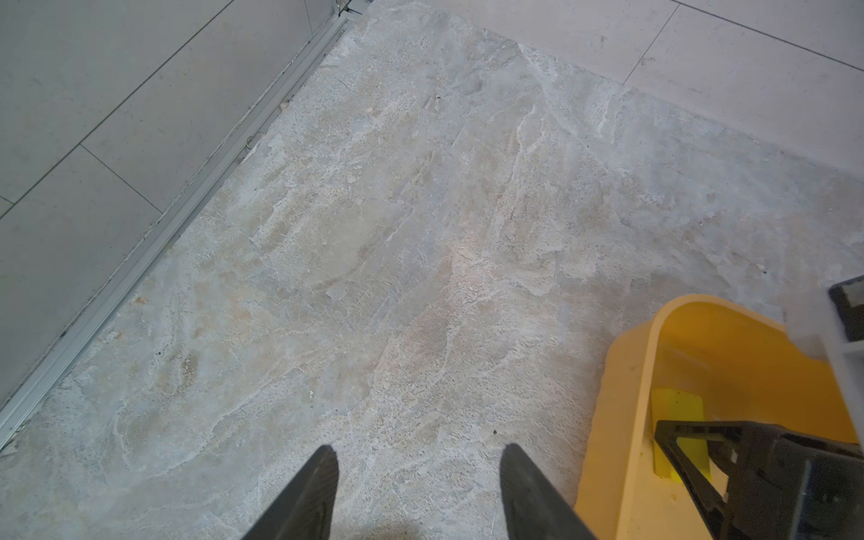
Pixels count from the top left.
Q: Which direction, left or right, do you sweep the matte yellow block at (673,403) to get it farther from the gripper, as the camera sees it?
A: right
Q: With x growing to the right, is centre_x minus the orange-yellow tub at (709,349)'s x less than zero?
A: yes
